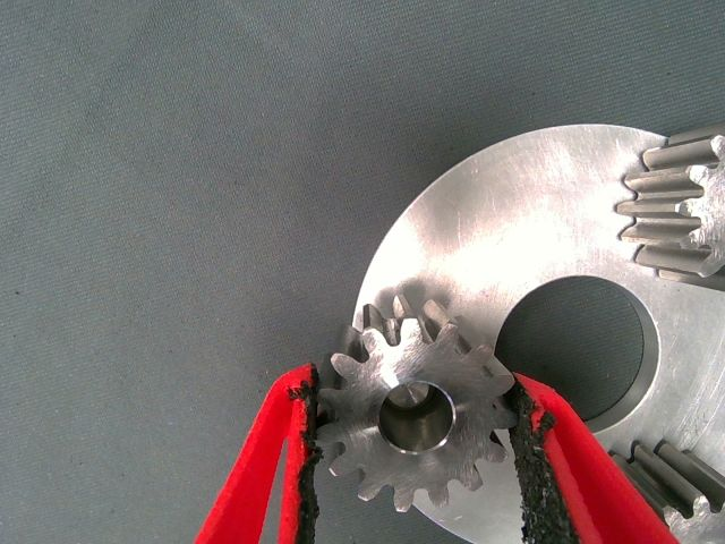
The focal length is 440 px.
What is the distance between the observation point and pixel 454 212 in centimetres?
12.2

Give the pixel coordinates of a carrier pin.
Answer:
(410, 397)

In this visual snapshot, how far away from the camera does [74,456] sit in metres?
0.140

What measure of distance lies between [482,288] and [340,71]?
0.240 feet

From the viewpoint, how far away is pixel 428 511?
13.6 cm

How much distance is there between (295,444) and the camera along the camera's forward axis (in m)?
0.074

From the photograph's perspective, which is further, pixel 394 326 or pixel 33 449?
pixel 33 449

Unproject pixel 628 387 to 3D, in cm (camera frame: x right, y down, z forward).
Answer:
(8.1, 3.5, 13.6)

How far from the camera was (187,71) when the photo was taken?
12.3cm

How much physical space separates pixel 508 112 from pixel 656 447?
110 mm

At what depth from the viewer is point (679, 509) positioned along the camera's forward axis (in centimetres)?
11.2

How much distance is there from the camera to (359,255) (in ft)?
0.429

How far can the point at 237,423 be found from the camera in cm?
13.9

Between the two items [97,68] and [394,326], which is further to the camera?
[97,68]

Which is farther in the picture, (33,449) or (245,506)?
(33,449)

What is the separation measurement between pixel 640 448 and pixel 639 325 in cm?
3.7

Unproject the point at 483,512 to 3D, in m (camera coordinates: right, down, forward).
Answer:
(0.035, 0.074, 0.136)

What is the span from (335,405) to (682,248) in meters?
0.093
